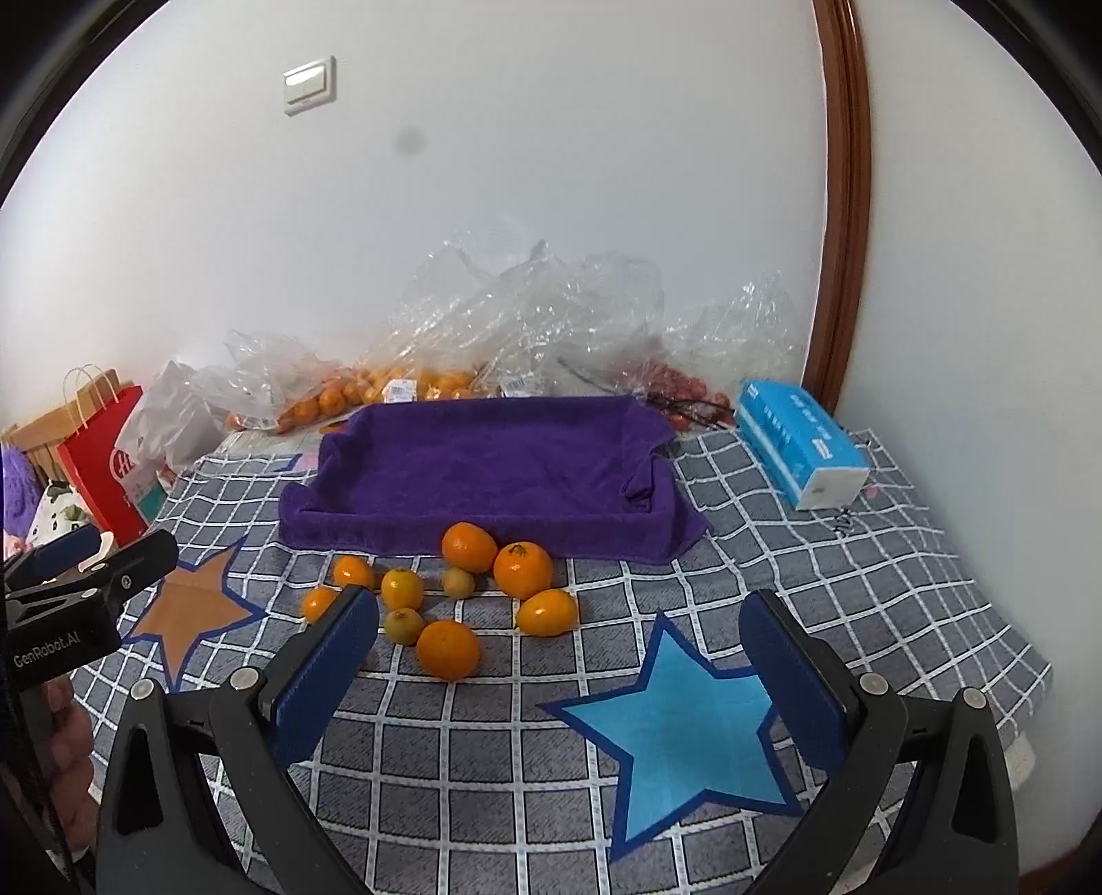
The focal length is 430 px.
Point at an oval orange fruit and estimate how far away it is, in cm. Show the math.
Location: (468, 548)
Edges: (443, 537), (494, 557)
Apparent size = sqrt((494 - 443)^2 + (557 - 537)^2) = 55 px
Actual size: about 4.1 cm
Depth = focal length * actual size / apparent size = 430 * 4.1 / 55 = 32.1 cm
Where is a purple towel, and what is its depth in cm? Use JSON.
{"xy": [572, 476], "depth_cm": 42.0}
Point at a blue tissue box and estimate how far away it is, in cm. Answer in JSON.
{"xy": [805, 451], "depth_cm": 34.8}
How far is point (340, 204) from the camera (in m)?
0.466
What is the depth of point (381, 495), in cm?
40.0
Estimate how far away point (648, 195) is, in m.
0.489
